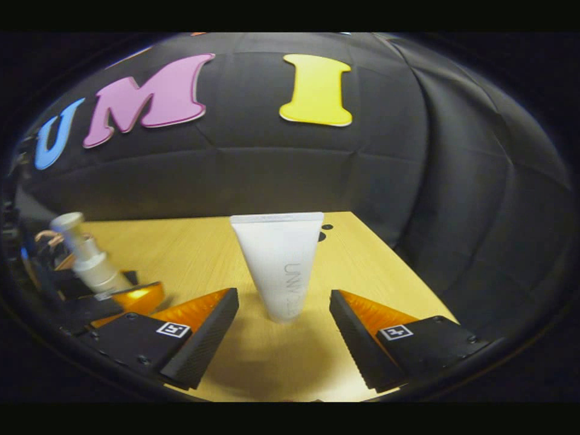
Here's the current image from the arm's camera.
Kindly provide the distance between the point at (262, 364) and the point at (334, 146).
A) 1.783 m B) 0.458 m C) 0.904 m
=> B
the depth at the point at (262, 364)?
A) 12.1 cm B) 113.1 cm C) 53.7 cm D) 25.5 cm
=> A
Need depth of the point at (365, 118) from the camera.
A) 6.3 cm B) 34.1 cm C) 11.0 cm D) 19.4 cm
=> B
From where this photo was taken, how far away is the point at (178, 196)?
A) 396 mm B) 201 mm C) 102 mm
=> A
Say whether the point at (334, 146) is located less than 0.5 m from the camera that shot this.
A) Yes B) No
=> A
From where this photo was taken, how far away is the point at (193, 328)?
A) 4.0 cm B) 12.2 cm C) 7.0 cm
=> C
